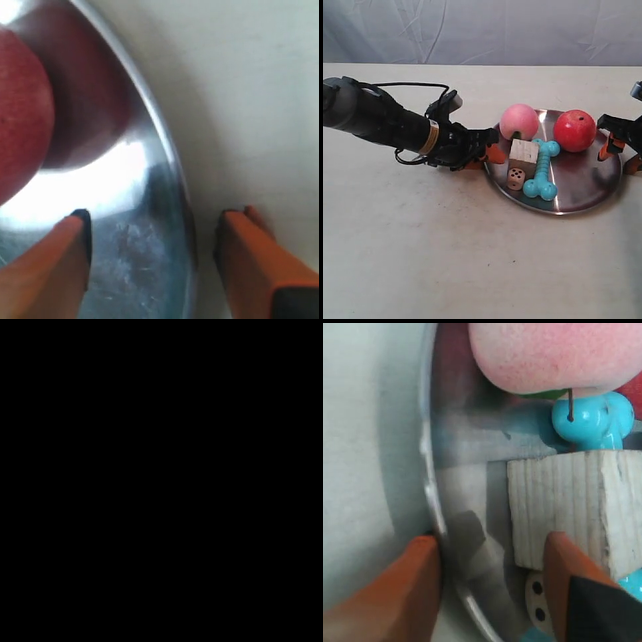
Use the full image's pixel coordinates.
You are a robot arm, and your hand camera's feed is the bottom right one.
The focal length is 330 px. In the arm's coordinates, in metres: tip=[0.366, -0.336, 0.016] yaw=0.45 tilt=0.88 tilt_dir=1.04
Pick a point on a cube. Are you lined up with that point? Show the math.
Cube: at (586, 508)
Going straight down, the gripper lands at: (472, 550)
Gap right in the picture ≈ 0.026 m
Gap up in the picture ≈ 0.017 m
Picture right, in the arm's axes = (cos(yaw), sin(yaw)) = (cos(0.45), sin(0.45)) = (0.900, 0.435)
Picture up, in the arm's axes = (-sin(yaw), cos(yaw)) = (-0.435, 0.900)
Move = gap right × picture right + gap up × picture up = 0.026 × (0.900, 0.435) + 0.017 × (-0.435, 0.900) = (0.016, 0.027) m
Goal = tip + move = (0.366, -0.336) + (0.016, 0.027) = (0.382, -0.309) m
Length of the move = √(0.016² + 0.027²) = 0.031 m
Lined up (within 0.02 m)? 0.031 ≥ 0.02, so no
